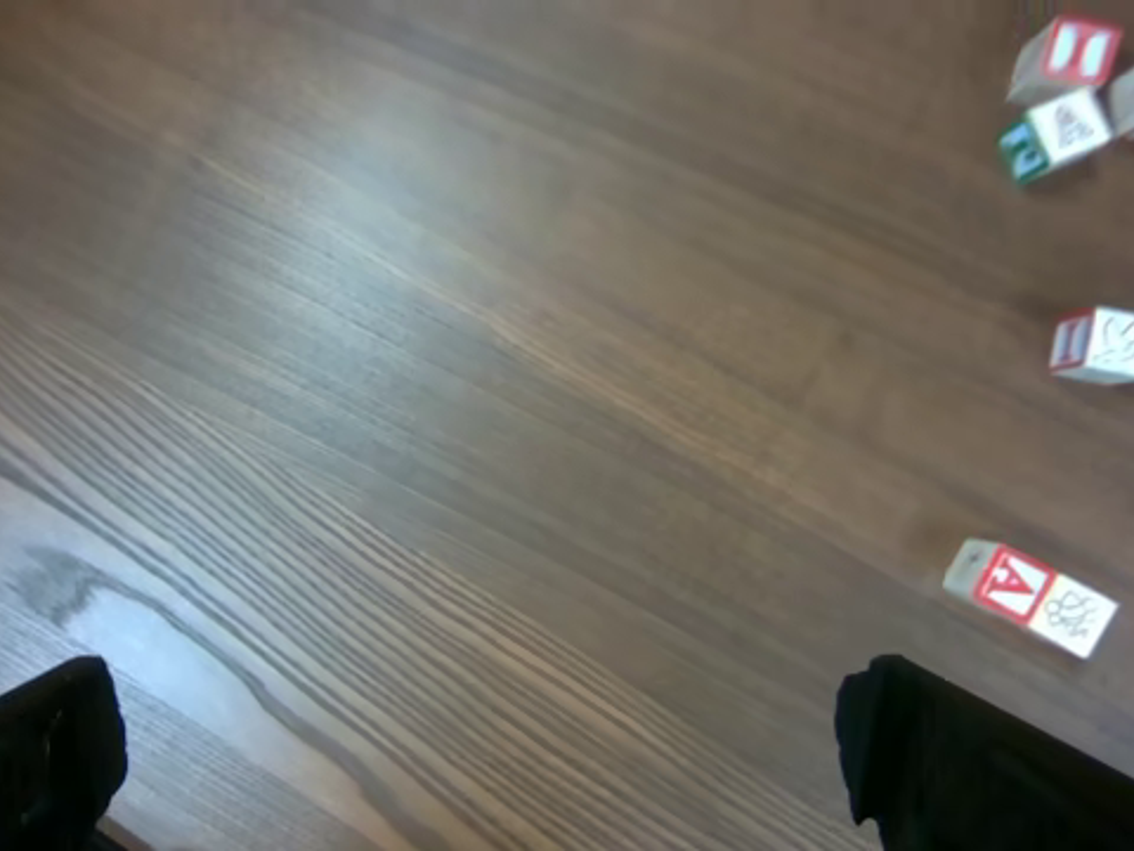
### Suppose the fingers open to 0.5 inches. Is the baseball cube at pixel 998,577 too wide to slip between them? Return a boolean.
true

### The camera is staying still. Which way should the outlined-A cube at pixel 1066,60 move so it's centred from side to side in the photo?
left

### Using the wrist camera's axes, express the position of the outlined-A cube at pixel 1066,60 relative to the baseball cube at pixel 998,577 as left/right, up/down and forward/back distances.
right 1.6 inches, up 10.0 inches and forward 0.4 inches

